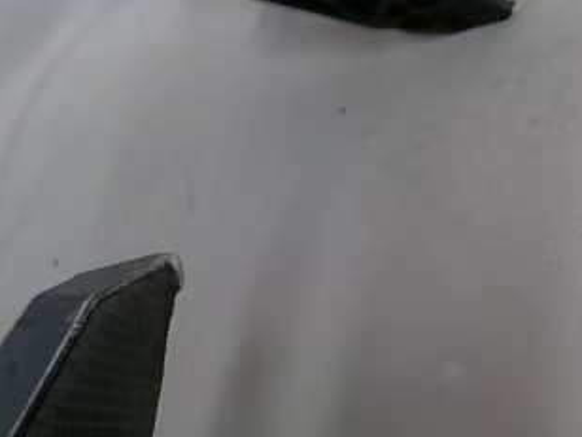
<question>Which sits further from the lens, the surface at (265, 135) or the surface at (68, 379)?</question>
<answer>The surface at (265, 135)</answer>
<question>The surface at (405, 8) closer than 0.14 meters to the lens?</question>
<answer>No</answer>
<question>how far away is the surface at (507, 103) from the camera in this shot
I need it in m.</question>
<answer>0.190 meters</answer>
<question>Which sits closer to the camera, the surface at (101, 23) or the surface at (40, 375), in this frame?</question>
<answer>The surface at (40, 375)</answer>
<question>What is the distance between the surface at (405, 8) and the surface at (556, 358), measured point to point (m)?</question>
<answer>0.113 meters</answer>
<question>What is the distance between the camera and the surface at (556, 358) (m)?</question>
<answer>0.148 meters</answer>
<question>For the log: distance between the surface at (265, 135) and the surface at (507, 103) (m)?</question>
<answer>0.069 meters</answer>
